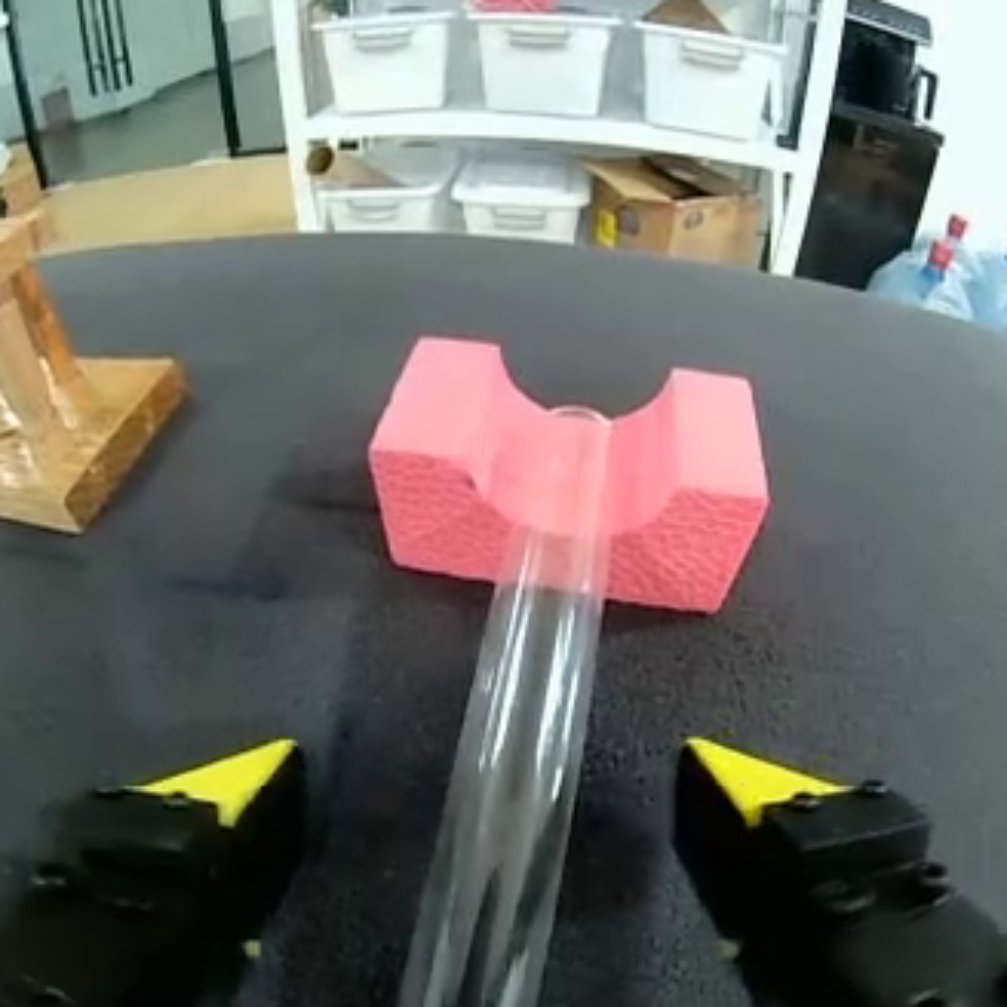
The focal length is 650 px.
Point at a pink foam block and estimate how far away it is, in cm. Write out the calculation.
Pixel: (449, 495)
Edges: (369, 448), (767, 501)
Span in pixels = √((767 − 369)² + (501 − 448)²) = 402 px
Actual span ≈ 8.0 cm
Depth = focal length × actual span / span in pixels = 650 × 8.0 / 402 = 12.9 cm
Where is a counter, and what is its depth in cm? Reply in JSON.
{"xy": [956, 606], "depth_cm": 15.2}
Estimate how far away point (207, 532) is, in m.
0.16
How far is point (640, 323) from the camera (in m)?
0.24
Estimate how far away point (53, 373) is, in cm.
17.5
